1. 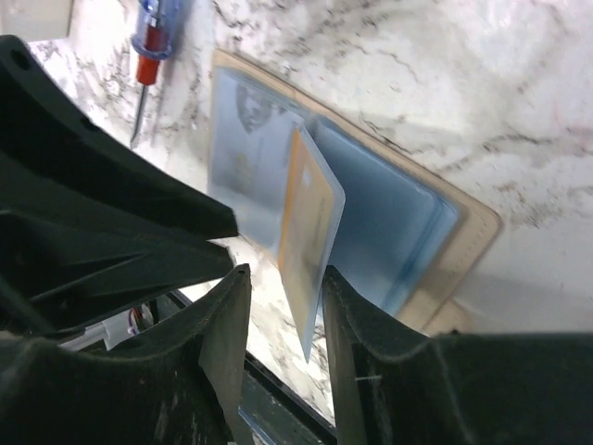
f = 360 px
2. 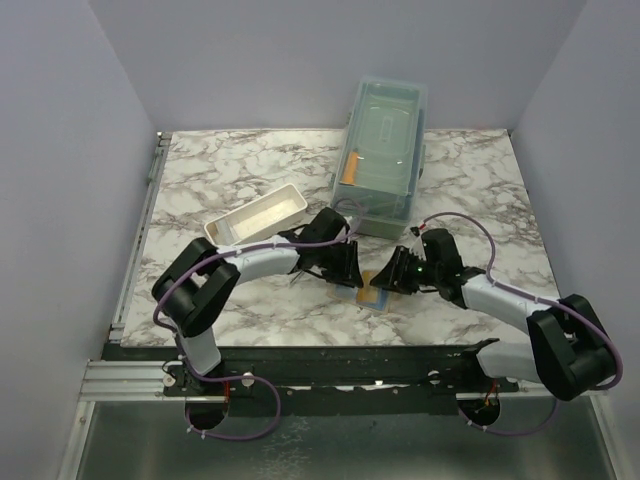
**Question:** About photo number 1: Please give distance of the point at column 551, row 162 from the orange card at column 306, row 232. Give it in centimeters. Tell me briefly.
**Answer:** 9 cm or so.

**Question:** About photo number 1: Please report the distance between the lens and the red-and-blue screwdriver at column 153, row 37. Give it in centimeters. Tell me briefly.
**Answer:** It's about 22 cm away.

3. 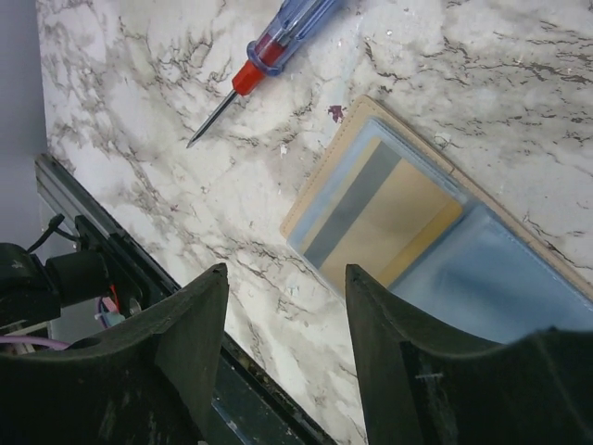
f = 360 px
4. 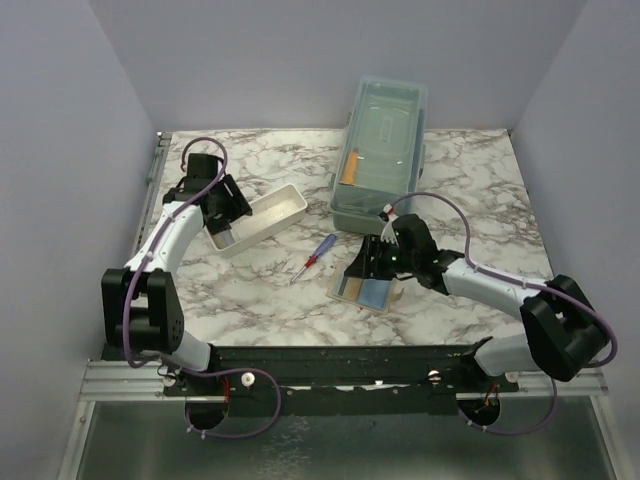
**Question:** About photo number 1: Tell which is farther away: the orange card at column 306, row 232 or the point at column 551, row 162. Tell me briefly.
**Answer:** The orange card at column 306, row 232 is the farther one.

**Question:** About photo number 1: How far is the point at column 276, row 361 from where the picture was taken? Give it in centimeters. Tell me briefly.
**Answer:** I'd estimate 27 cm.

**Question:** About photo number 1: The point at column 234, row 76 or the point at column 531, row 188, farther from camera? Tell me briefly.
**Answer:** I'd go with the point at column 234, row 76.

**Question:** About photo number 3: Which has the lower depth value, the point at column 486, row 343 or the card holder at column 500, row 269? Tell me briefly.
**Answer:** Should be the point at column 486, row 343.

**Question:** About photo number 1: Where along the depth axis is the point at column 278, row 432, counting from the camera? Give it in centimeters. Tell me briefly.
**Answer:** 31 cm or so.

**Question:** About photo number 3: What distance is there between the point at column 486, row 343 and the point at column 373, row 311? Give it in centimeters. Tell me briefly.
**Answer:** 3 cm or so.

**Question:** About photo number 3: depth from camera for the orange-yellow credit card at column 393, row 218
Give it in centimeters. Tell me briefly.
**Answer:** 18 cm or so.

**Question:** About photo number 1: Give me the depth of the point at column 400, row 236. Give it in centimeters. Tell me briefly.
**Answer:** It's roughly 14 cm from the lens.

